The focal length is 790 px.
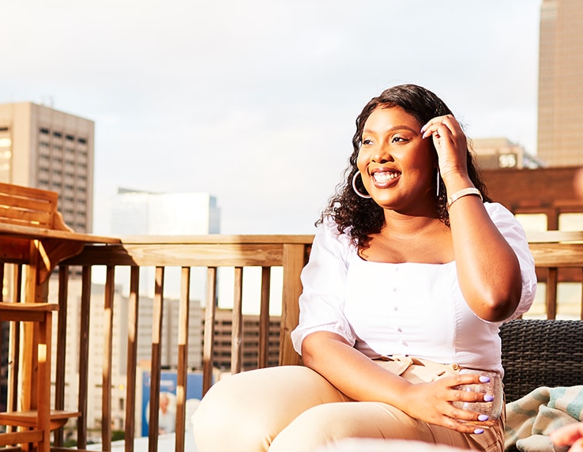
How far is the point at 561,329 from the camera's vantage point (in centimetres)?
229

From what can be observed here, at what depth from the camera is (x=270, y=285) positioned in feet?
9.90

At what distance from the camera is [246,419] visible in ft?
4.87

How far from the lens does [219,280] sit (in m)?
3.24

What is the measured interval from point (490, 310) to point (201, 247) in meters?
1.66

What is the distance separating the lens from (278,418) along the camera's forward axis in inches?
58.6

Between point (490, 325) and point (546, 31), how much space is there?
248 feet

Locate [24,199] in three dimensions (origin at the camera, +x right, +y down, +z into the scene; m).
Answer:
(-1.09, -0.11, 3.20)

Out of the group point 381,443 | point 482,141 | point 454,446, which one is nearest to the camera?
point 381,443

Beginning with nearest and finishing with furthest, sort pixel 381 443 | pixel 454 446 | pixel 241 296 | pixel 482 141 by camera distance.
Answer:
pixel 381 443, pixel 454 446, pixel 241 296, pixel 482 141

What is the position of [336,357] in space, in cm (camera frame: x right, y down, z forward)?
(10, 28, 170)

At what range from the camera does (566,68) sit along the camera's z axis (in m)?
70.4

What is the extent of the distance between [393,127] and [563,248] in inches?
42.8

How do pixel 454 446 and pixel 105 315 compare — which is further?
pixel 105 315

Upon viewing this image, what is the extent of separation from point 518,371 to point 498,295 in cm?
85

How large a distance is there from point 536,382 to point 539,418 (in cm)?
24

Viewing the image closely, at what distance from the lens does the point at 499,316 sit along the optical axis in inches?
62.5

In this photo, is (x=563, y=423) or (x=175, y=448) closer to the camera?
(x=563, y=423)

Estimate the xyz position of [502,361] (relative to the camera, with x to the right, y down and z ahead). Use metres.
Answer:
(0.62, 0.40, 2.33)

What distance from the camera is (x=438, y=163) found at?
5.93 ft

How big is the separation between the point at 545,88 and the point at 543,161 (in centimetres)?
846

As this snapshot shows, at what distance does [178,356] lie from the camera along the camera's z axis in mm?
3052
